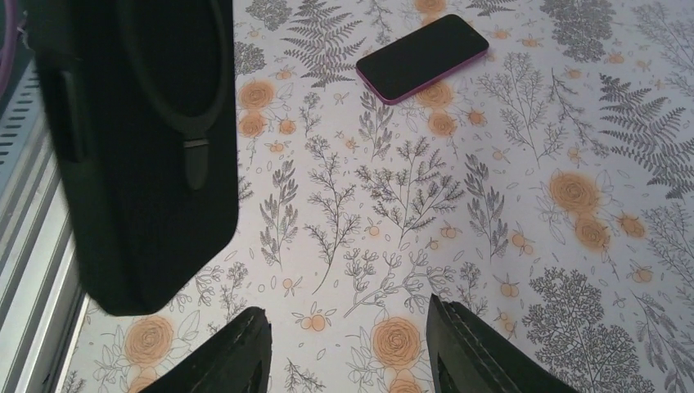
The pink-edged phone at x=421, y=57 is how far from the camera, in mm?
397 mm
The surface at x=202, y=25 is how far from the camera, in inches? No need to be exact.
4 in
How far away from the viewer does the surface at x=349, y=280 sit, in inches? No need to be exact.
12 in
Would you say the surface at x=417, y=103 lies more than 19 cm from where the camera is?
Yes
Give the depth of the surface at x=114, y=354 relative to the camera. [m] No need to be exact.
0.28 m
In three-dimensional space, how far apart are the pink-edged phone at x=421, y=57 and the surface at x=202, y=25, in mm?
331 mm
